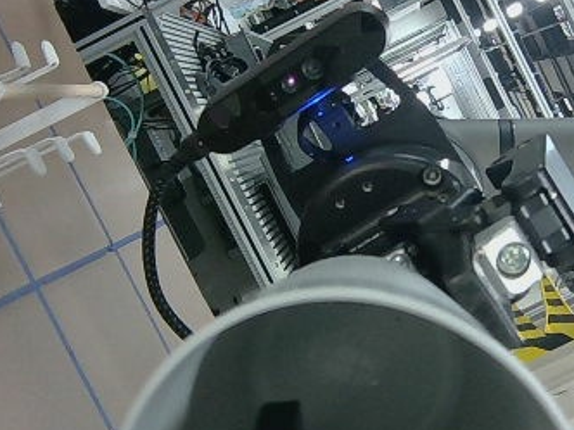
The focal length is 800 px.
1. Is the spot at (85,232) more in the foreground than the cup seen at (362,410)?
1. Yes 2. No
2.
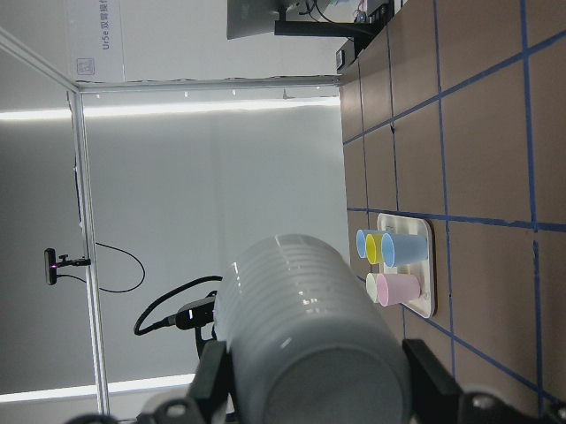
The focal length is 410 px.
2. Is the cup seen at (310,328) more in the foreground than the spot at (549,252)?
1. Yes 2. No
1.
